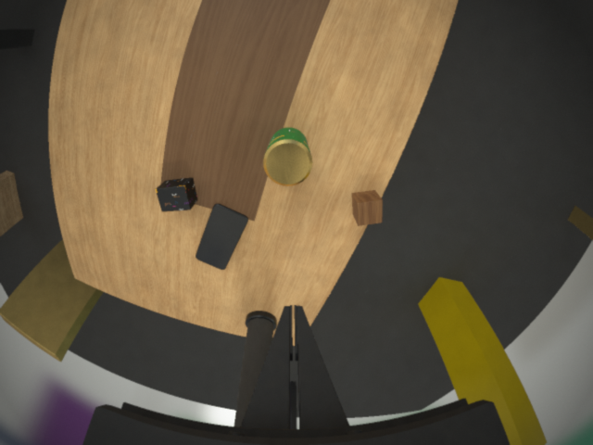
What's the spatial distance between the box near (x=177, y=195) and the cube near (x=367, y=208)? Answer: Going straight from the box near (x=177, y=195) to the cube near (x=367, y=208) covers 13.8 inches.
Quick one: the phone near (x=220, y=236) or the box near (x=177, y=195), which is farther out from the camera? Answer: Seen from the camera, of the box near (x=177, y=195) and the phone near (x=220, y=236) the further one is the phone.
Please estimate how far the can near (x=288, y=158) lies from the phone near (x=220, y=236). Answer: The can near (x=288, y=158) and the phone near (x=220, y=236) sit about 10.7 inches from each other.
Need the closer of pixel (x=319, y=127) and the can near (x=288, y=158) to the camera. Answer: From the camera's viewpoint, the closer of pixel (x=319, y=127) and the can near (x=288, y=158) is the can near (x=288, y=158).
